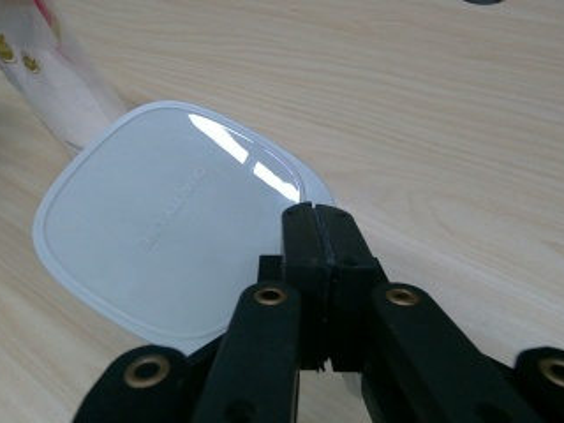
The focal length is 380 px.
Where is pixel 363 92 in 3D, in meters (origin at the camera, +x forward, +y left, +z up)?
(0.314, -0.067, 0.098)

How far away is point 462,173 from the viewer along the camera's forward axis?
0.259 meters

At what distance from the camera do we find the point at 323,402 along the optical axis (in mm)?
195

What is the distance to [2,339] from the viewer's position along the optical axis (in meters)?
0.238

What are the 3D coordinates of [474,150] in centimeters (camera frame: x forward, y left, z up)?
(26.7, -13.5, 4.2)

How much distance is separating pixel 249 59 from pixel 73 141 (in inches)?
7.58

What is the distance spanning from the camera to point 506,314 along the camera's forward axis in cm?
20.6

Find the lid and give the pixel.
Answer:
(163, 230)

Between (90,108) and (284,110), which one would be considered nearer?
(90,108)

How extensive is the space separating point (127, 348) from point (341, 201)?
0.161m

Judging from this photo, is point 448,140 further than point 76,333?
Yes

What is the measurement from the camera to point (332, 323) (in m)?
0.080

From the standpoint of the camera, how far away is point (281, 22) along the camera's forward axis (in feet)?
1.266

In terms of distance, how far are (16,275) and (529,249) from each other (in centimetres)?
33.2

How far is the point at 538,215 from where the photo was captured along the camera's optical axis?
234mm

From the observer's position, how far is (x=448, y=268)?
22.4cm

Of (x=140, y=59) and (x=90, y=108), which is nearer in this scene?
(x=90, y=108)

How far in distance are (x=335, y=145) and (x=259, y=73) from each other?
0.372 feet
